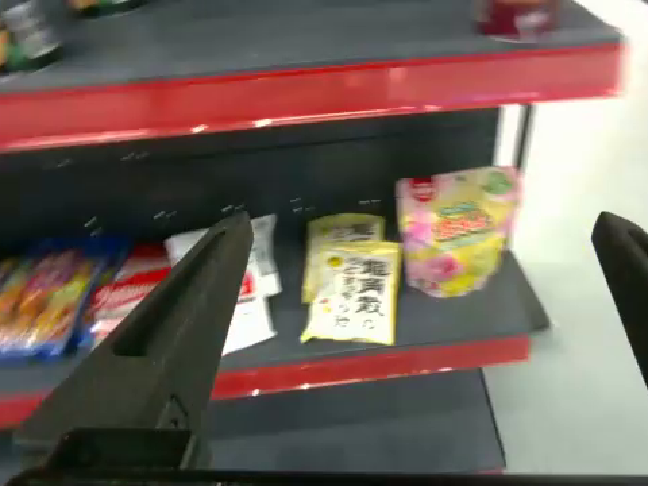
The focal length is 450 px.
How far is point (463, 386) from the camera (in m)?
1.05
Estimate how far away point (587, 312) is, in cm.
128.3
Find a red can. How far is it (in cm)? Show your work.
Pixel: (520, 22)
Edge pixels: (477, 20), (555, 20)
Apparent span = 555 - 477 = 78 px
Real span ≈ 6.0 cm
Distance from the camera = focal length · real span / apparent span = 450 · 6.0 / 78 = 34.6 cm
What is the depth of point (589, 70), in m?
0.35
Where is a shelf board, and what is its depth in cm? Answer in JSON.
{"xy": [188, 66], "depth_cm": 33.9}
